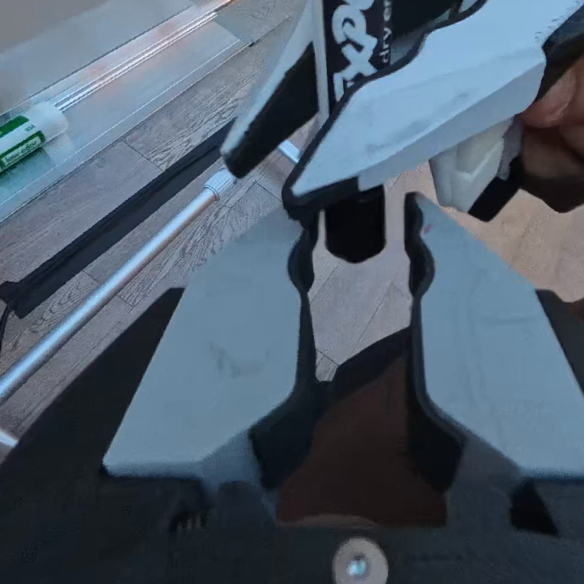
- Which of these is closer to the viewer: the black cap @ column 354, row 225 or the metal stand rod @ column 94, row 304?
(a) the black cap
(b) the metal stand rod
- a
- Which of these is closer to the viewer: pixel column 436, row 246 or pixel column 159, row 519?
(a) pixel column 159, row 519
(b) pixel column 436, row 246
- a
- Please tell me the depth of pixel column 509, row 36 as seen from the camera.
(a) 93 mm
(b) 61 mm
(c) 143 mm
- a
